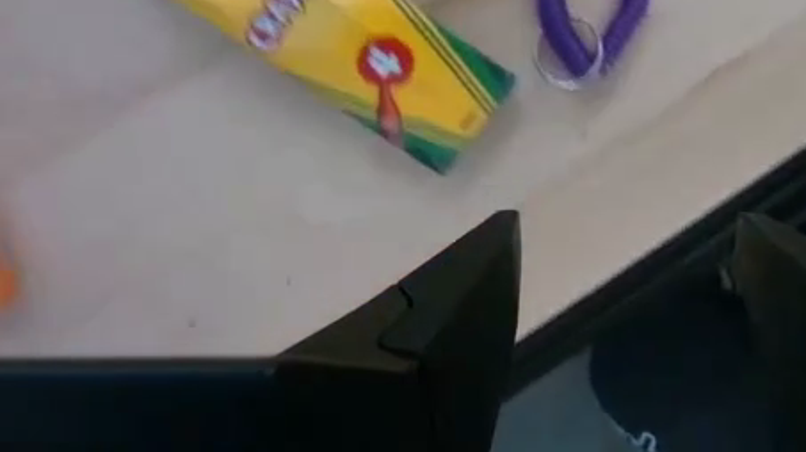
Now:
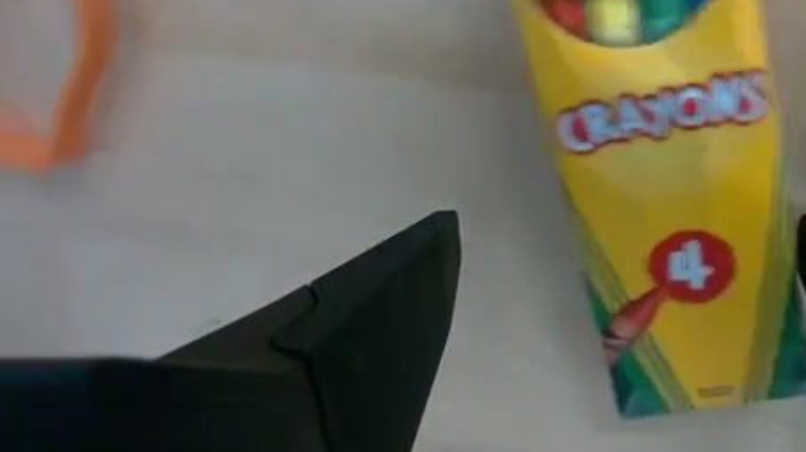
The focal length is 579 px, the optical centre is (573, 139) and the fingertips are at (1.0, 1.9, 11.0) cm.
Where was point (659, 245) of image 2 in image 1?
[358, 62]
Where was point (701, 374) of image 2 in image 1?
[452, 115]
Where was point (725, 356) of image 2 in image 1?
[452, 96]
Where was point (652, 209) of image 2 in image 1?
[335, 47]
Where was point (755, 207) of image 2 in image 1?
[385, 7]
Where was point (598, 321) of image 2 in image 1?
[373, 129]
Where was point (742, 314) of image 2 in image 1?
[437, 65]
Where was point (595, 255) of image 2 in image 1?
[333, 94]
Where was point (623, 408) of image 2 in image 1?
[437, 170]
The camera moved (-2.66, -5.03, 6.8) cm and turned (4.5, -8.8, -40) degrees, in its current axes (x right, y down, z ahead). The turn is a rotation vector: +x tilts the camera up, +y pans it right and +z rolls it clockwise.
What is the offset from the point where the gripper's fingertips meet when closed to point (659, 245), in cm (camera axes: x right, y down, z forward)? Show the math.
Match in image 1: (358, 62)
Lens distortion: small
With the camera's turn undone = (358, 62) rotated by (-4.5, 8.8, 40) degrees = (529, 21)
Parallax in y = 21 − 245 = -224 px
Pixels from centre = 21 − 139 = -118 px
Depth = (focal length × move down − pixels from centre × move ahead) ÷ parallax = (579 × (-5.03) − (-118) × 6.8) ÷ (-224) = (-2912.37 − (-802.4)) ÷ (-224) = -2109.97 ÷ (-224) = 9.4 cm
Right of the camera = (x − centre x) × depth ÷ focal length = (659 − 573) × 9.4 ÷ 579 = 1.4 cm
Down from the camera = (y − centre y) × depth ÷ focal length = (245 − 139) × 9.4 ÷ 579 = 1.7 cm
Offset = (right, down, depth) − fingertips = (1.4, 1.7, 9.4) − (1.0, 1.9, 11.0) = (0.4, -0.2, -1.6) cm
Would the fingertips close on that exact spot? yes
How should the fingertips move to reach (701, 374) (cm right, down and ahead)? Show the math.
Match in image 1: (452, 115)
Lens distortion: small
With the camera's turn undone = (452, 115) rotated by (-4.5, 8.8, 40) degrees = (564, 116)
Parallax in y = 116 − 374 = -258 px
Pixels from centre = 116 − 139 = -23 px
Depth = (focal length × move down − pixels from centre × move ahead) ÷ parallax = (579 × (-5.03) − (-23) × 6.8) ÷ (-258) = (-2912.37 − (-156.4)) ÷ (-258) = -2755.97 ÷ (-258) = 10.7 cm
Right of the camera = (x − centre x) × depth ÷ focal length = (701 − 573) × 10.7 ÷ 579 = 2.4 cm
Down from the camera = (y − centre y) × depth ÷ focal length = (374 − 139) × 10.7 ÷ 579 = 4.3 cm
Offset = (right, down, depth) − fingertips = (2.4, 4.3, 10.7) − (1.0, 1.9, 11.0) = (1.4, 2.4, -0.3) cm
Would the fingertips close on that exact spot? no
